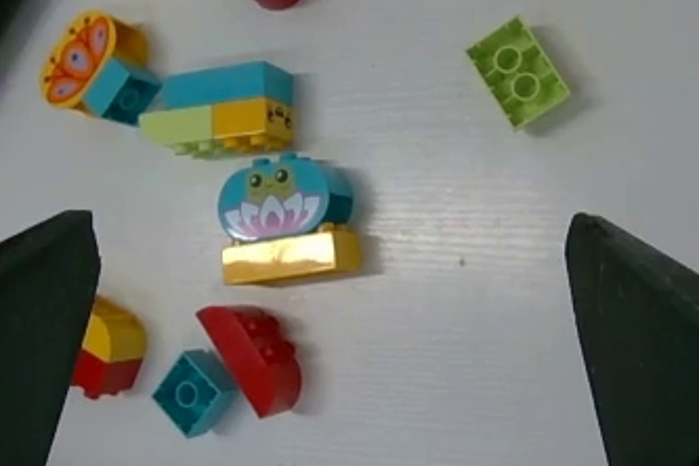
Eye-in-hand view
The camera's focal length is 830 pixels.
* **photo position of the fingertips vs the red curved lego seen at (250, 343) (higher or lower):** higher
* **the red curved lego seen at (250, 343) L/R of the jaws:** left
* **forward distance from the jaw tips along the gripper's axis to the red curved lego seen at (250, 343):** 0.10 m
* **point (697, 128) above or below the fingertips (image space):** above
